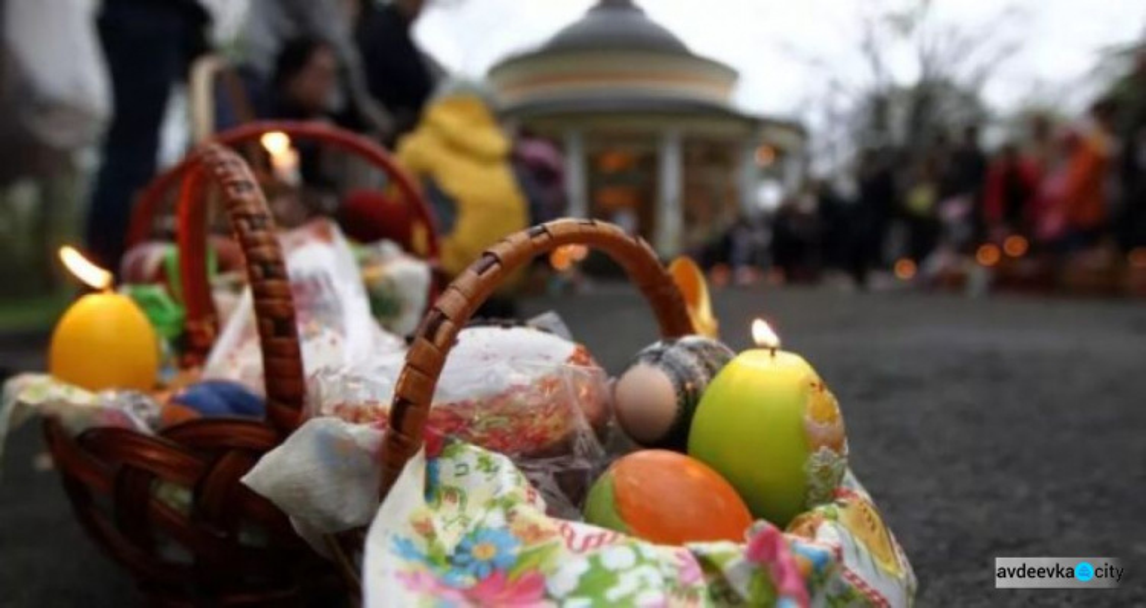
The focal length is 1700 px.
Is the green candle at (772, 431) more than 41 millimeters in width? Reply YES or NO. YES
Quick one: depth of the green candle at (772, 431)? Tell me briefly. Looking through the camera, the green candle at (772, 431) is about 694 millimeters away.
